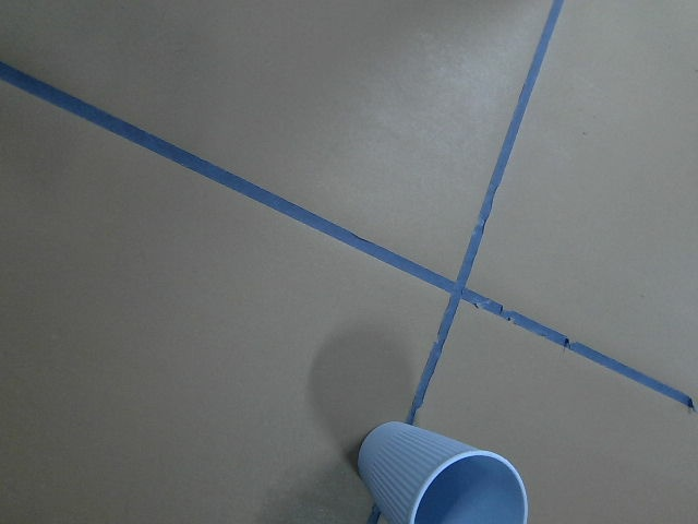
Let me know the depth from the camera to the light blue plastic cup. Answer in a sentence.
The light blue plastic cup sits 305 mm from the camera.
